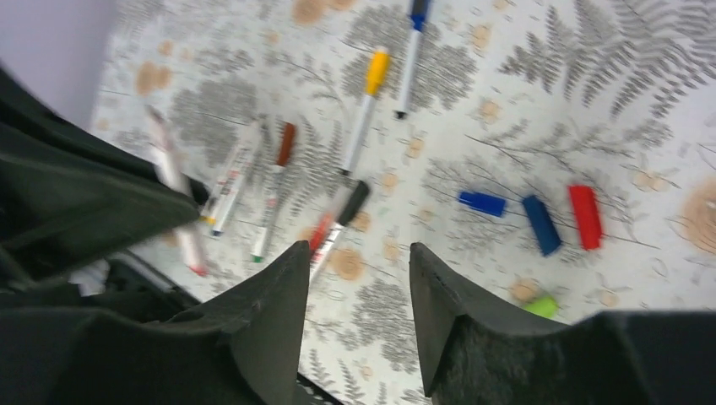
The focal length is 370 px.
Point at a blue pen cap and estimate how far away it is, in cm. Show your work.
Location: (483, 202)
Edge pixels: (458, 197), (504, 208)
Apparent span = sqrt((504 - 458)^2 + (208 - 197)^2) = 47 px
Physical span ≈ 3.3 cm
Depth = focal length * physical span / apparent span = 370 * 3.3 / 47 = 26.0 cm
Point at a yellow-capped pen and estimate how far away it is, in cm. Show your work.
Location: (381, 58)
Edge pixels: (343, 173), (385, 47)
Apparent span = sqrt((385 - 343)^2 + (173 - 47)^2) = 133 px
Physical span ≈ 11.1 cm
Depth = focal length * physical span / apparent span = 370 * 11.1 / 133 = 30.9 cm
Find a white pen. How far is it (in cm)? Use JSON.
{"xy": [167, 166], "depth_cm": 16.2}
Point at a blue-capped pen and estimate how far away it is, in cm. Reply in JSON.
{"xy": [404, 97], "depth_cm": 29.4}
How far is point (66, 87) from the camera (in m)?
0.560
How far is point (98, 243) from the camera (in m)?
0.169
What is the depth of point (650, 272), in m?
0.218
